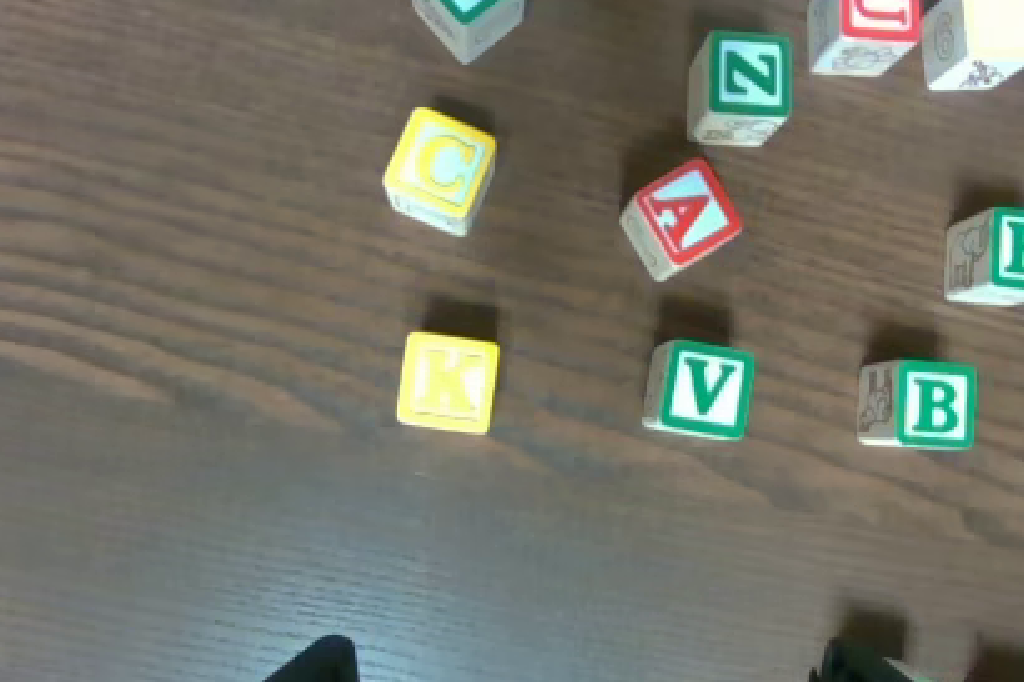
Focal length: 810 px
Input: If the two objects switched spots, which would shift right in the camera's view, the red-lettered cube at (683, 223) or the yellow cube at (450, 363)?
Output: The yellow cube
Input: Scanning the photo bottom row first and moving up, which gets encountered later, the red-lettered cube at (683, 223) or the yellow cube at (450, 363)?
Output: The red-lettered cube
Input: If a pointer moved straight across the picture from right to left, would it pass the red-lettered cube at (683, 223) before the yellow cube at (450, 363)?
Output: Yes
